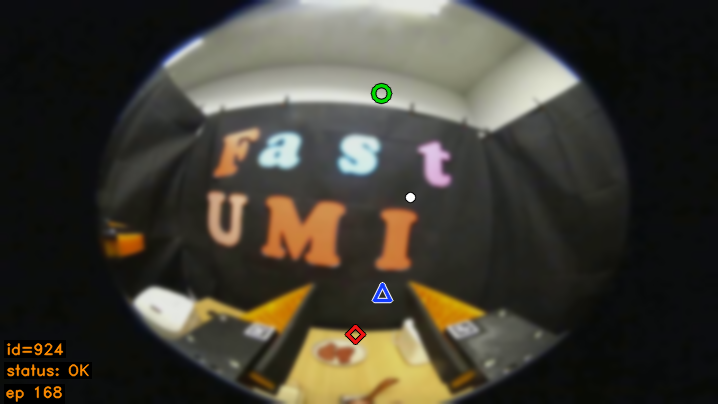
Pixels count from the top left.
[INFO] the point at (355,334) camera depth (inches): 24.0
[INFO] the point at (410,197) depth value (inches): 32.2
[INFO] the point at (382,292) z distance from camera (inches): 28.5
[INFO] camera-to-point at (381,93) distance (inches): 63.7
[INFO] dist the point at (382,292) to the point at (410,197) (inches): 20.2
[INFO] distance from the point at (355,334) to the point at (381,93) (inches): 90.5
